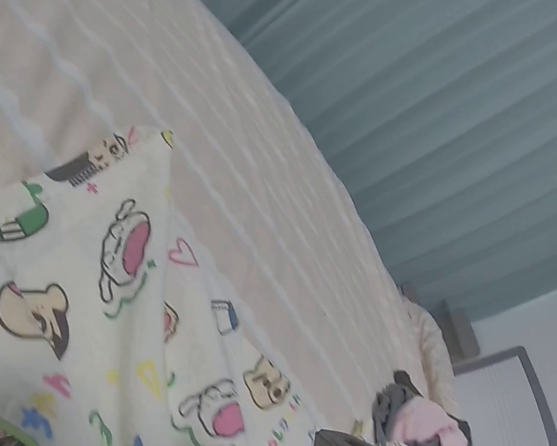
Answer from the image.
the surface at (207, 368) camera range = 17.0 cm
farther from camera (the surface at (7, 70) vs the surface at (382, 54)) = the surface at (382, 54)
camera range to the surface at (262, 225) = 36.2 cm
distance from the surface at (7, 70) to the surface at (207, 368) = 25.0 cm
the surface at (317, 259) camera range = 47.8 cm
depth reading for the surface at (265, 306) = 27.7 cm
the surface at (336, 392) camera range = 33.2 cm
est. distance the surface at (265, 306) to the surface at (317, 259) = 21.4 cm
